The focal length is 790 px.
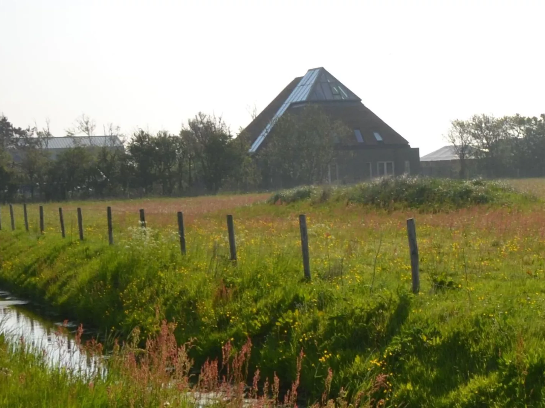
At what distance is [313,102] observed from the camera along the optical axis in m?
75.9

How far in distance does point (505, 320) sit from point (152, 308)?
633 centimetres

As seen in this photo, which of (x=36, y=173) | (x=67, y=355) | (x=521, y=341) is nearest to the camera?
(x=521, y=341)

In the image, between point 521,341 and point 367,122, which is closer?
point 521,341

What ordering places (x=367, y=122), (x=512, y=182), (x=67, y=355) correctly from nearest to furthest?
(x=67, y=355)
(x=512, y=182)
(x=367, y=122)

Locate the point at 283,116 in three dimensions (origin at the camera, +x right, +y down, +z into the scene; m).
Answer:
(0.95, -7.51, 68.06)

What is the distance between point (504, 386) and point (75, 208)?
1680 inches

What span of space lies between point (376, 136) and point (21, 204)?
34070 mm

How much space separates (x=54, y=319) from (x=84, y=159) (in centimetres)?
5164

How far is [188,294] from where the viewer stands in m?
13.1

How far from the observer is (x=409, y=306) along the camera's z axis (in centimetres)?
1009

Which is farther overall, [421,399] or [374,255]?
[374,255]

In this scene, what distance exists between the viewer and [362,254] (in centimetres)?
1586

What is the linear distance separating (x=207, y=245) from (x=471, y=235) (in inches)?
249

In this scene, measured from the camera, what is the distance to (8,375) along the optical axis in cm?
758

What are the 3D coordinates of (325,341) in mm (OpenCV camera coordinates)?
(670, 1720, 9912)

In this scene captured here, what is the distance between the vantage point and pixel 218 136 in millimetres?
66327

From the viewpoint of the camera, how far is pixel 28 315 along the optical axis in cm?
1525

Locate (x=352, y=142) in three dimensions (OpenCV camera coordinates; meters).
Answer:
(7.39, -5.68, 73.23)

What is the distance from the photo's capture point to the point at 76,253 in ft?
61.8

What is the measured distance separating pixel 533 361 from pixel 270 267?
6.11 metres

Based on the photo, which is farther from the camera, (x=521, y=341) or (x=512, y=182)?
(x=512, y=182)

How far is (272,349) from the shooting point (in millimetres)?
10406
